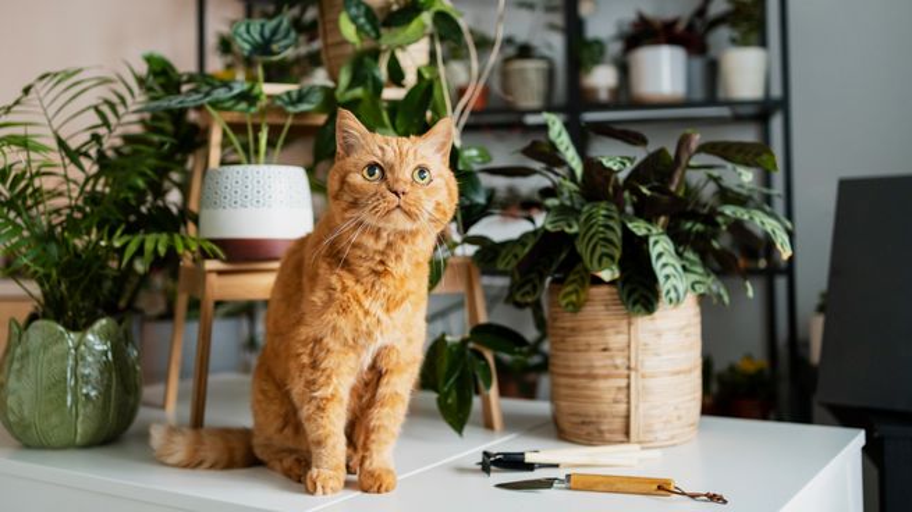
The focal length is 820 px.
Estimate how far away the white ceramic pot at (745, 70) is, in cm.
259.8
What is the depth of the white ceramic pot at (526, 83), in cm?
286.5
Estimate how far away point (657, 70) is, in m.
2.66
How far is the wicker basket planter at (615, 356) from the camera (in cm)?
120.0
